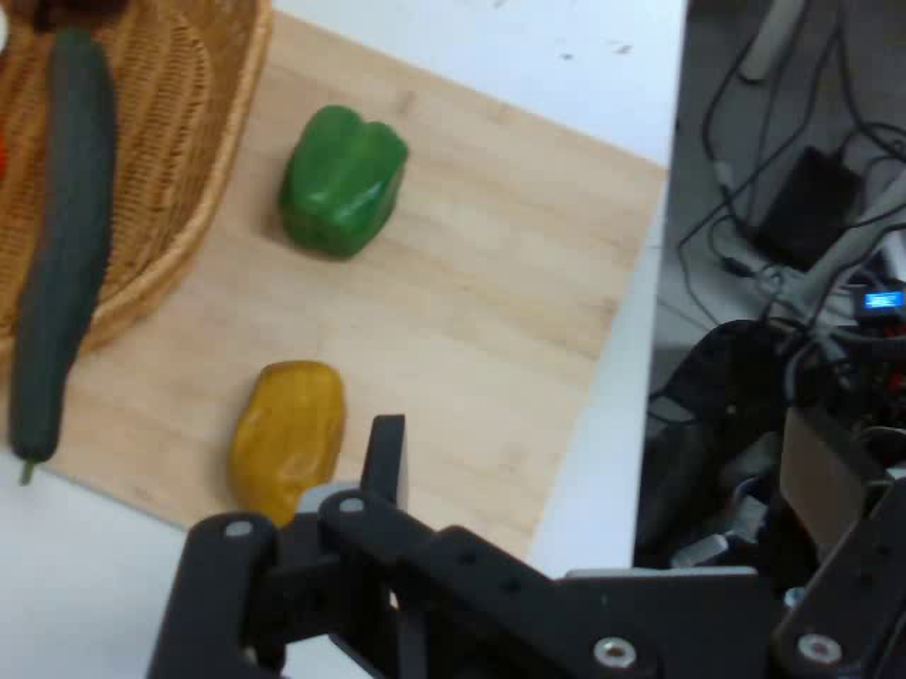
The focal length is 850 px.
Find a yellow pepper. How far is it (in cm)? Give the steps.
Location: (288, 439)
Edges: (238, 427), (338, 455)
Span in the image = sqrt((338 - 238)^2 + (455 - 427)^2) = 104 px
Real span ≈ 5.4 cm
Depth = focal length * real span / span in the image = 850 * 5.4 / 104 = 44.1 cm
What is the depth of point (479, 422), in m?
0.511
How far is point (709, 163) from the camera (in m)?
1.728
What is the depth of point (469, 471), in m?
0.497
